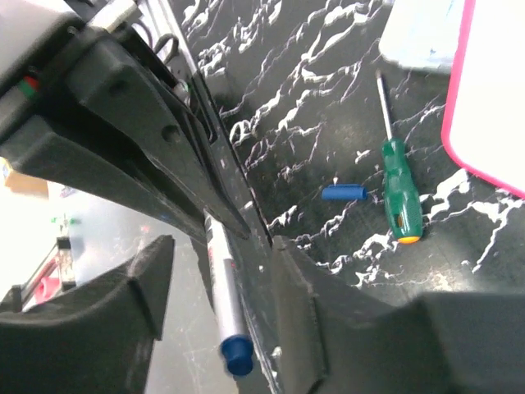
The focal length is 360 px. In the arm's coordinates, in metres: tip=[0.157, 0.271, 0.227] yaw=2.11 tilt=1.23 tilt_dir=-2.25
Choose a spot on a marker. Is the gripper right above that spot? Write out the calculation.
Marker: pixel (235, 341)
Where the gripper would land: (406, 258)
Gap right in the picture: about 0.032 m (measured parallel to the ground, though from here the point appears left of the landing spot)
Gap up in the picture: about -0.033 m
Picture right, in the arm's axes = (cos(yaw), sin(yaw)) = (cos(2.11), sin(2.11)) = (-0.513, 0.858)
Picture up, in the arm's axes = (-sin(yaw), cos(yaw)) = (-0.858, -0.513)
Move = gap right * picture right + gap up * picture up = 0.032 * (-0.513, 0.858) + (-0.033) * (-0.858, -0.513) = (0.012, 0.044) m
New position = tip + move = (0.157, 0.271) + (0.012, 0.044) = (0.169, 0.315) m
Length of the move = sqrt(0.012^2 + 0.044^2) = 0.046 m
Lined up (within 0.02 m)? 0.046 >= 0.02, so no
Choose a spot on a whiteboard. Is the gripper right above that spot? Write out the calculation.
Whiteboard: pixel (516, 112)
Where the gripper would land: (406, 258)
Gap right in the picture: about 0.095 m
Gap up in the picture: about 0.075 m
Picture right, in the arm's axes = (cos(yaw), sin(yaw)) = (cos(2.11), sin(2.11)) = (-0.513, 0.858)
Picture up, in the arm's axes = (-sin(yaw), cos(yaw)) = (-0.858, -0.513)
Move = gap right * picture right + gap up * picture up = 0.095 * (-0.513, 0.858) + 0.075 * (-0.858, -0.513) = (-0.113, 0.043) m
New position = tip + move = (0.157, 0.271) + (-0.113, 0.043) = (0.044, 0.314) m
Length of the move = sqrt((-0.113)^2 + 0.043^2) = 0.121 m
Lined up (within 0.02 m)? 0.121 >= 0.02, so no
